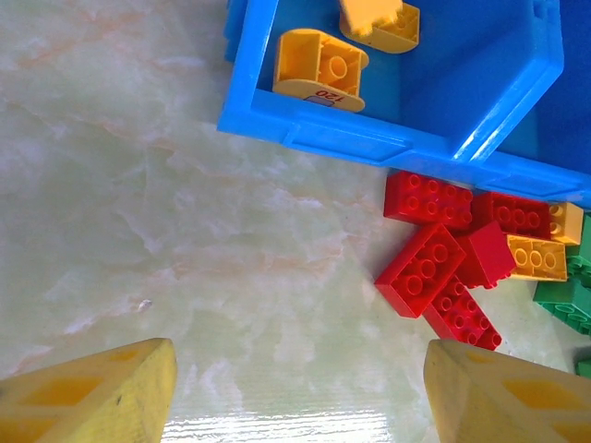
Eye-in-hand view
(1) What does the arm have to do, in the gripper's frame, to bring its fingertips to the blue tray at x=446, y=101?
Solution: 9 centimetres to the right, 3 centimetres up, 18 centimetres forward
(2) Give the along-axis distance from the fingertip plane to the studs-up red block at x=429, y=258.
Solution: 14 centimetres
(3) Does the studs-up red block at x=429, y=258 appear on the right-hand side relative to the gripper? Write 1 for yes and 0 for no.
Solution: 1
